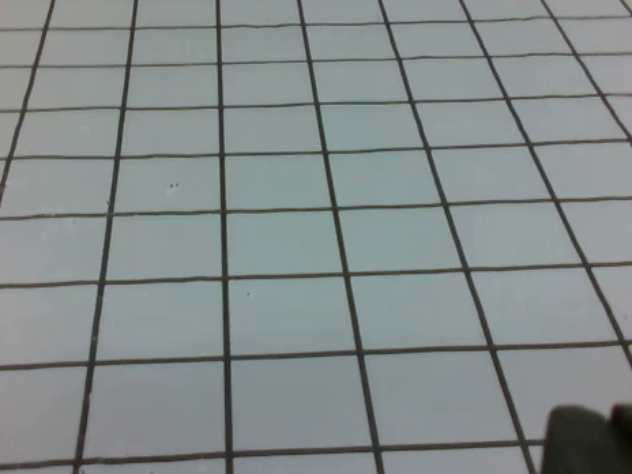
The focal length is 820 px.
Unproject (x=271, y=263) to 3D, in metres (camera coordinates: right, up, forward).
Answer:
(-0.018, -0.011, 0.339)

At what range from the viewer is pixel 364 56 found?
457mm

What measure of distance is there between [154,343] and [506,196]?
171 mm

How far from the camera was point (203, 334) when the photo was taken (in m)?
0.310

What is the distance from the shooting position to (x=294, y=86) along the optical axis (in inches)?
17.11

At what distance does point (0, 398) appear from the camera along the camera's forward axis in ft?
0.939

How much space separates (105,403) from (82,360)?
0.022m

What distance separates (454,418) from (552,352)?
4.9 centimetres

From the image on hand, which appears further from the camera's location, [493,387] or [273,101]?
[273,101]

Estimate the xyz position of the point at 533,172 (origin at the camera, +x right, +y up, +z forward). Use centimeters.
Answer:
(10.0, 3.0, 38.9)

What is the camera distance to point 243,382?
296mm

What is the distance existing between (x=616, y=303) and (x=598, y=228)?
0.146 feet

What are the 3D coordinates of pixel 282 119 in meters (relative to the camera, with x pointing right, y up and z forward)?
(-0.017, 0.059, 0.413)

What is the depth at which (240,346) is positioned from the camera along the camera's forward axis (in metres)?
0.306

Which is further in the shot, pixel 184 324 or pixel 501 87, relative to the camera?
pixel 501 87

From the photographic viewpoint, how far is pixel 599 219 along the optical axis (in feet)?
1.201

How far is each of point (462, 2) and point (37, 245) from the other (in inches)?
11.78

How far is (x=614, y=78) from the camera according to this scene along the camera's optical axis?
451 millimetres

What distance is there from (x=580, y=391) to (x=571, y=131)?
160 millimetres

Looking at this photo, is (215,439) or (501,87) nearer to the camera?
(215,439)

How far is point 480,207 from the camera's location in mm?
370
